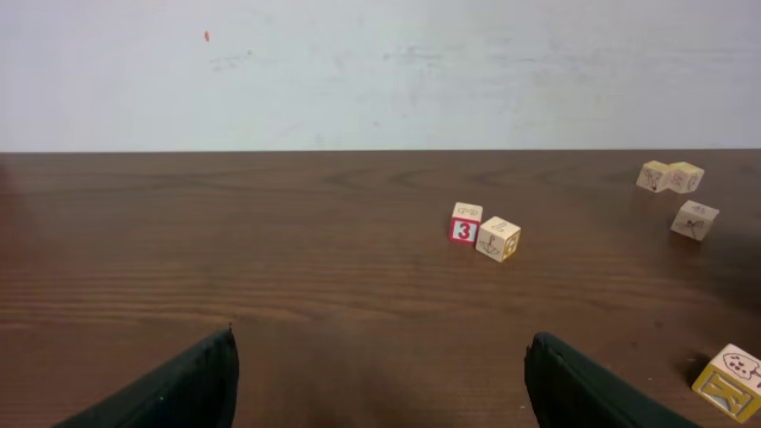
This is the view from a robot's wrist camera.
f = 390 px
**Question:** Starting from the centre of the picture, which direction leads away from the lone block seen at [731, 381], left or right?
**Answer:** Left

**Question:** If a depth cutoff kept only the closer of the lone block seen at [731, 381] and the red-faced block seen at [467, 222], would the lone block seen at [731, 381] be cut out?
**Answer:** No

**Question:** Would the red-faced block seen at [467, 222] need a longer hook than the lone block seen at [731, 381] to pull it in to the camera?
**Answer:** Yes

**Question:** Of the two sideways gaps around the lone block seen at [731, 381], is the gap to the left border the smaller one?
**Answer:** No

